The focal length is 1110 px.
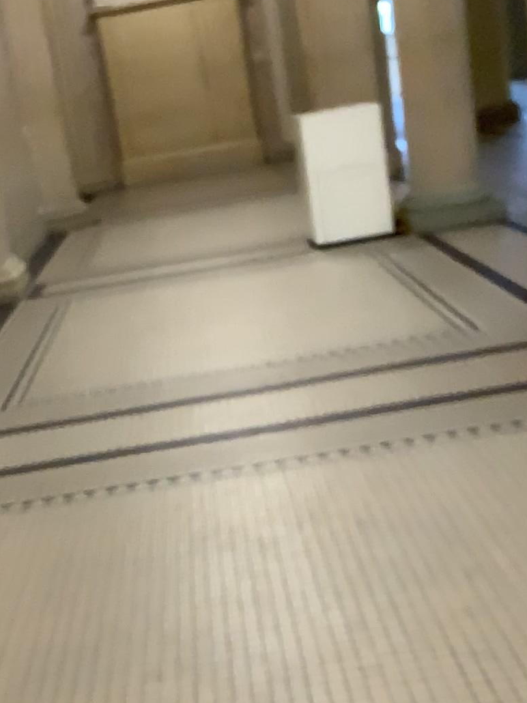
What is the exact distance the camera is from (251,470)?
4.06 meters

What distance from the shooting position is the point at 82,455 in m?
4.46

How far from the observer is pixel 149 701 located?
2613 mm

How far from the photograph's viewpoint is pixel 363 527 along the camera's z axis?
342 cm

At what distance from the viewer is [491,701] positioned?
2.42 meters

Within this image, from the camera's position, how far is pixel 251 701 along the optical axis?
255 centimetres

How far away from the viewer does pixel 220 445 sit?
436 cm

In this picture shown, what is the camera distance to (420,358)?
5024 millimetres

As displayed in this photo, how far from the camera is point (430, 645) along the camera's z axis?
269 cm
